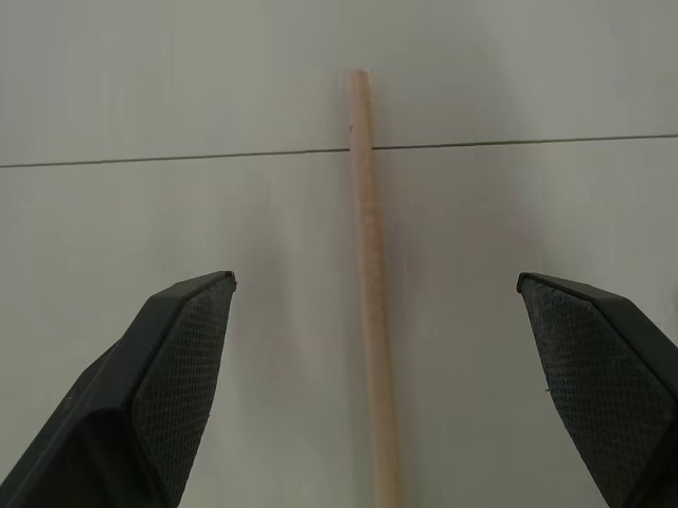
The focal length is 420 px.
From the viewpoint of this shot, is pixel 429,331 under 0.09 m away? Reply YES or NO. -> NO
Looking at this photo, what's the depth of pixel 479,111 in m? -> 0.154 m
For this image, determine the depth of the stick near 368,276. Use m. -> 0.137 m
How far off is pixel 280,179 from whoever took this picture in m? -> 0.149 m
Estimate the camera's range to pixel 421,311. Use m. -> 0.129 m
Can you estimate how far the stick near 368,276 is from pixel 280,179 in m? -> 0.047 m
